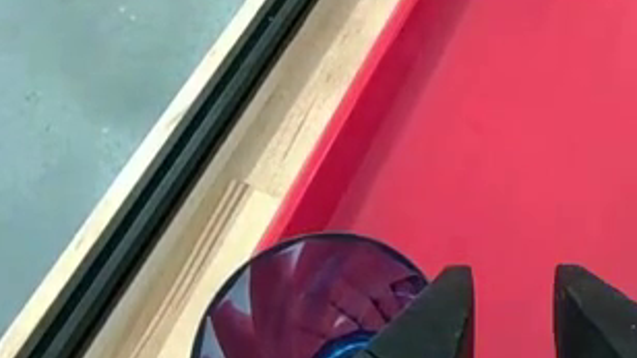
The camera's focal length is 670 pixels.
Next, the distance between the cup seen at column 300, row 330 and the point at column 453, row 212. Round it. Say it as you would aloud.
Fourteen centimetres.
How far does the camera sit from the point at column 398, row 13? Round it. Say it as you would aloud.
Forty-one centimetres.
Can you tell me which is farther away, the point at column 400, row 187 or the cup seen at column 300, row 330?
The point at column 400, row 187.
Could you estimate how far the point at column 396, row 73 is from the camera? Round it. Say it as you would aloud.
Forty-one centimetres.
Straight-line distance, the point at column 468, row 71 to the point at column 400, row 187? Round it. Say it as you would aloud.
Nine centimetres.
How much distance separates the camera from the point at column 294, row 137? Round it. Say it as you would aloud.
Forty-one centimetres.
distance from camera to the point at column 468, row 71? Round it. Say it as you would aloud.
Forty-one centimetres.
